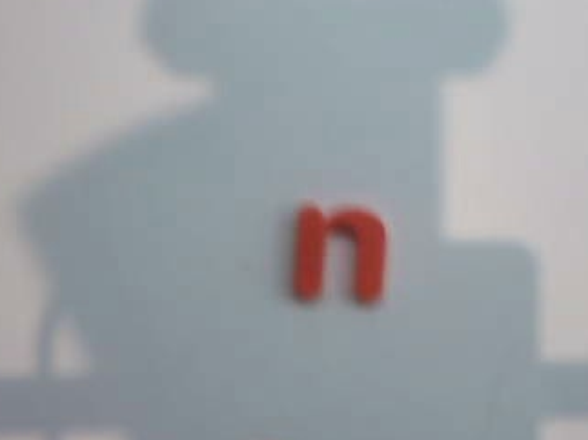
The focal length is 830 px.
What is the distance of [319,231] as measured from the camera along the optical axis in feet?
0.652

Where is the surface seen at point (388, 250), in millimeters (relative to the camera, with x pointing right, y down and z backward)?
(23, 7, -201)

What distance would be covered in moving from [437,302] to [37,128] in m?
0.105

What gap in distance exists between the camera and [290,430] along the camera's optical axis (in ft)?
0.671

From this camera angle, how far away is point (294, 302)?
20.3 cm

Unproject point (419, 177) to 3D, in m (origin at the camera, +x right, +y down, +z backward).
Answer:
(0.031, -0.011, -0.201)

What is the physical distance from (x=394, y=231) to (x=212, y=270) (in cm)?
4.5

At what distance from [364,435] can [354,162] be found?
0.067 metres

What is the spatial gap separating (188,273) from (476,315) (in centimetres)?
7.1

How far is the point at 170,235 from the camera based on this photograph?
20.4 cm

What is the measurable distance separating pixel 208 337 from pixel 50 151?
0.190 feet

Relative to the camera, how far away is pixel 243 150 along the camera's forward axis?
0.665ft

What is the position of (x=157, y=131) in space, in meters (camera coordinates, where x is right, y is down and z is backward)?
(-0.032, -0.021, -0.204)

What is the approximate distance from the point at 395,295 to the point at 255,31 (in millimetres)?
73

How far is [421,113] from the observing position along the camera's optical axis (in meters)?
0.200

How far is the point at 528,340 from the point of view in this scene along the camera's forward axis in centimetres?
20.1

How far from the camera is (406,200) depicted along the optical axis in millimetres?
201

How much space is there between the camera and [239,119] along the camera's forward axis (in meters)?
0.203
